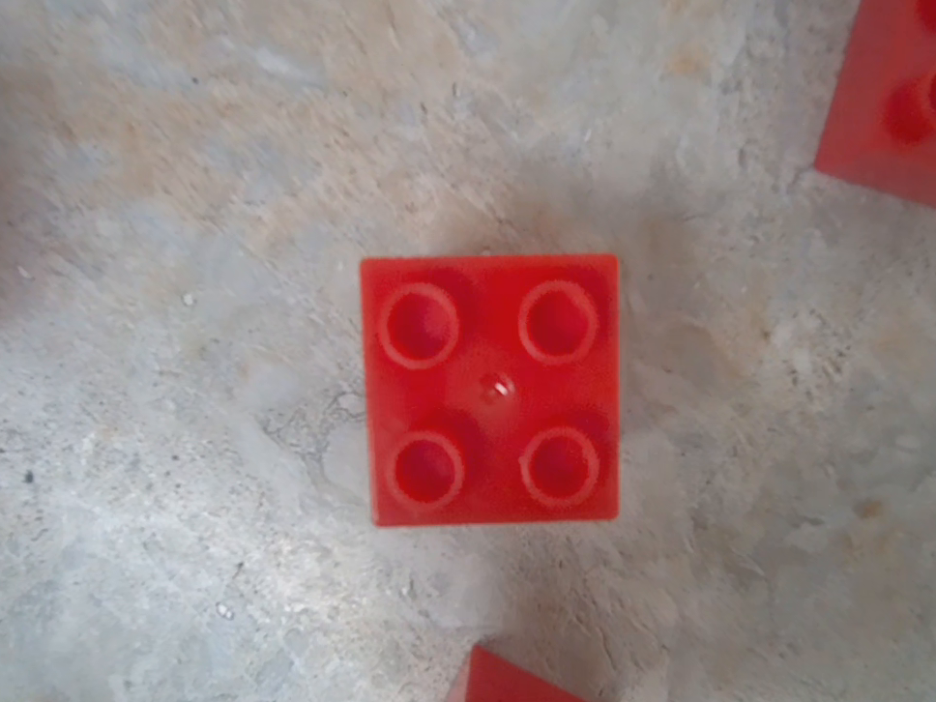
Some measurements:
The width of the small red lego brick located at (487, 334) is 3 centimeters.
